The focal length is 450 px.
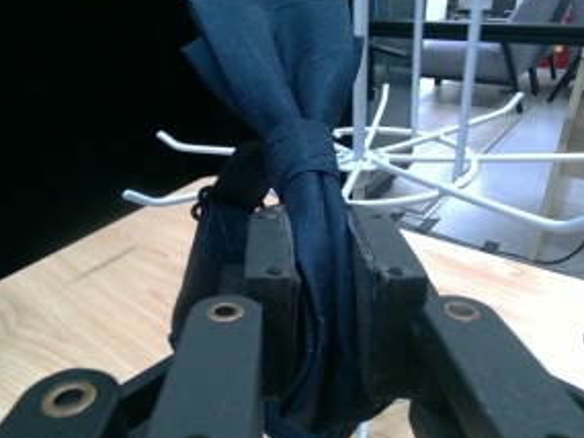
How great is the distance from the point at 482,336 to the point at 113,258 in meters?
0.50

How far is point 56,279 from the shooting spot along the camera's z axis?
478mm

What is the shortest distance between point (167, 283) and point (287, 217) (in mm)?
396

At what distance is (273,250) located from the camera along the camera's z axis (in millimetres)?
82

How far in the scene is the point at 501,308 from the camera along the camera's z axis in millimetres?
409

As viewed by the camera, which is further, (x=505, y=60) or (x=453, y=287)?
(x=505, y=60)

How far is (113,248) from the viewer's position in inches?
20.73

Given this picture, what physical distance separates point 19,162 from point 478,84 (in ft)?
10.54

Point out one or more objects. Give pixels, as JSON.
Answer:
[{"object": "navy bow tie", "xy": [283, 99]}]

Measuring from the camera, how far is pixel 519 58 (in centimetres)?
283.6

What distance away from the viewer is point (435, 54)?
113.11 inches

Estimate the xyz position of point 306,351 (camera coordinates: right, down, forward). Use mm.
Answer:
(3, 26, 87)

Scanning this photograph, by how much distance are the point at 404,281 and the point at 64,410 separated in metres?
0.05

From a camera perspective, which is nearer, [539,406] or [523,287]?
[539,406]

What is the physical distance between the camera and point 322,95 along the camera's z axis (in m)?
0.12

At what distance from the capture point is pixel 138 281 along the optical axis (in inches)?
18.44

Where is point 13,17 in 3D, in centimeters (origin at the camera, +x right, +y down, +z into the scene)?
(-50.7, -36.7, 79.4)

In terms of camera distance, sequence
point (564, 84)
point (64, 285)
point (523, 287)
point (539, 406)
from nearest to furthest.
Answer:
point (539, 406), point (523, 287), point (64, 285), point (564, 84)
